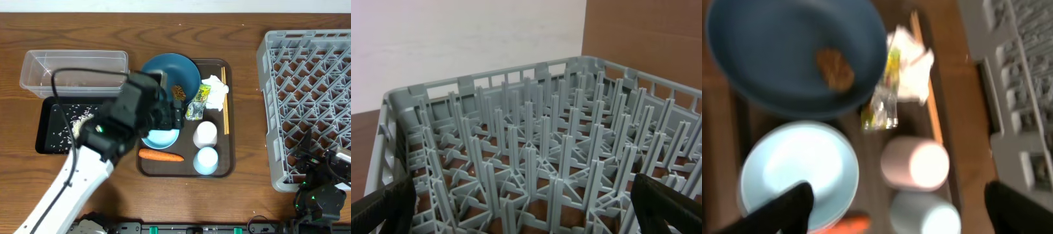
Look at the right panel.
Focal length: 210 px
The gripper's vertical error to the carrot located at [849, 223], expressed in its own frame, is 17.1 cm down.
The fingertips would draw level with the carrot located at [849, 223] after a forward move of 11.2 cm.
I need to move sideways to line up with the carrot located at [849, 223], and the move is 6.4 cm left.
